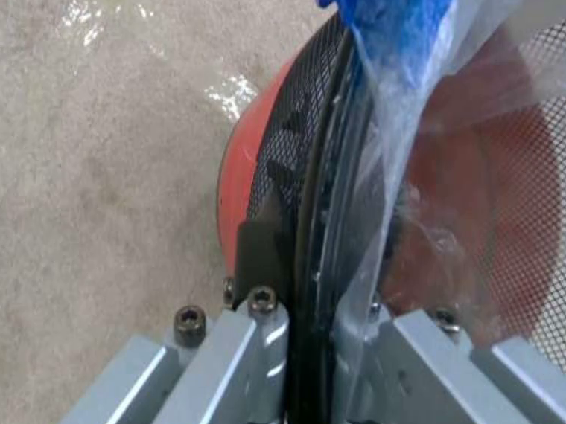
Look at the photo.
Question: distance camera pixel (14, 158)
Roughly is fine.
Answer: 0.36 m.

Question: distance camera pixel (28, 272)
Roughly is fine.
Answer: 0.35 m.

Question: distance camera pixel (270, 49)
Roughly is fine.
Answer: 0.43 m.

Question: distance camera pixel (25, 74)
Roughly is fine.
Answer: 0.37 m.

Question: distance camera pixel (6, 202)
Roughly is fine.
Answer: 0.35 m.

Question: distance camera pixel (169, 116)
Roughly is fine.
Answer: 0.40 m.

